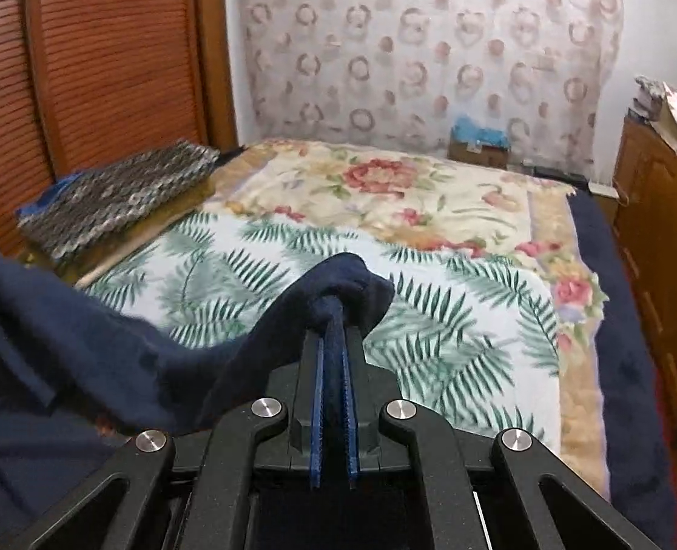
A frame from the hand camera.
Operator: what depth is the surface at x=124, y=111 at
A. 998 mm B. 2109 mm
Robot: A
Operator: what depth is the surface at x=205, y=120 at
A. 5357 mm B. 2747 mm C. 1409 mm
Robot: C
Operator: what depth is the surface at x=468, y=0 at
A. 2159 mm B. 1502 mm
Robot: B
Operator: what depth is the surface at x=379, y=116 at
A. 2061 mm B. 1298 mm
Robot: A
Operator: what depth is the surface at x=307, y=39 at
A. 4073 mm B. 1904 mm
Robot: B
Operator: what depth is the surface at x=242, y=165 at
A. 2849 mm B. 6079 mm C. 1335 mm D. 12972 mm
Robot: C
